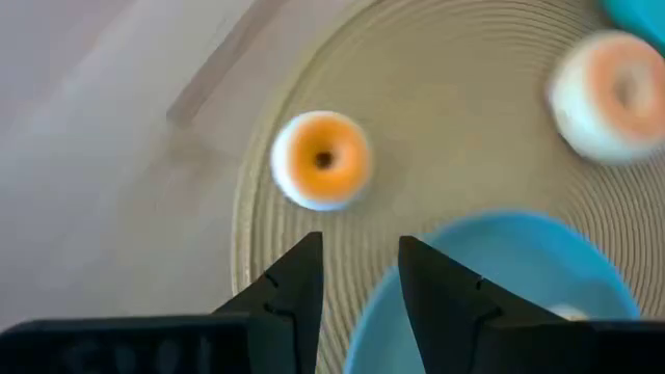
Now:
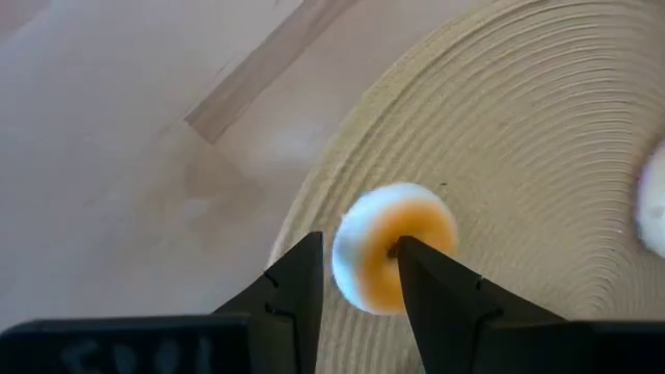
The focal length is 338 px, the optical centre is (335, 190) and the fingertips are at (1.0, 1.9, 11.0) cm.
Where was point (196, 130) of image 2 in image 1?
[173, 122]
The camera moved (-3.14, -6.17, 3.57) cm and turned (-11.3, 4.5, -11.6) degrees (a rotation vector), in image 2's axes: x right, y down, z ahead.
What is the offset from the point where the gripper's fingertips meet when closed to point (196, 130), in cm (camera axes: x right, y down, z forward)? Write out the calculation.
Same point in image 1: (173, 122)
Lens distortion: small
Without the rotation = (173, 122) rotated by (11.3, -4.5, 11.6) degrees = (152, 6)
Disparity in y = 6 − 130 = -124 px
Pixels from centre = 6 − 190 = -184 px
Depth = (focal length × move down − pixels from centre × move ahead) ÷ disparity = (338 × (-6.17) − (-184) × 3.57) ÷ (-124) = (-2085.46 − (-656.88)) ÷ (-124) = -1428.58 ÷ (-124) = 11.5 cm
Right of the camera = (x − centre x) × depth ÷ focal length = (196 − 335) × 11.5 ÷ 338 = -4.7 cm
Down from the camera = (y − centre y) × depth ÷ focal length = (130 − 190) × 11.5 ÷ 338 = -2.0 cm
Offset = (right, down, depth) − fingertips = (-4.7, -2.0, 11.5) − (1.0, 1.9, 11.0) = (-5.7, -3.9, 0.5) cm
Between the fingers? no
